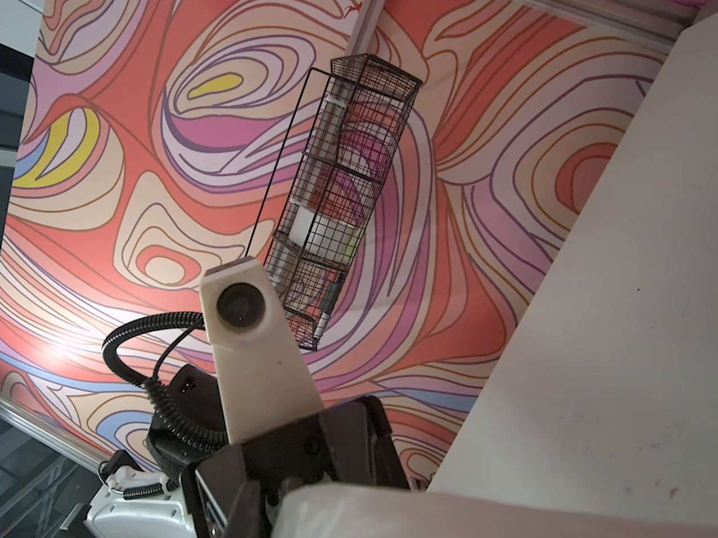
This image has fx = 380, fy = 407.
**What distance separates the point at (423, 298) from the camera?
A) 2609 mm
B) 684 mm
C) 1336 mm**
B

**How far is the point at (714, 459) from me, looking through this camera?
A) 215 mm
B) 309 mm**
B

**Please report the distance between the lens and the point at (551, 159).
A) 654 mm
B) 3262 mm
C) 1909 mm
D) 1117 mm**
A

**Measured from the camera, is the point at (559, 436) farther than the point at (44, 360)?
A) Yes
B) No**
B

**How far is the point at (459, 309) from me, looking through this camera?
A) 687 mm
B) 1145 mm
C) 412 mm**
A

**How far do you reckon the point at (559, 436) is from the point at (551, 159)?
A) 385 mm
B) 658 mm**
A

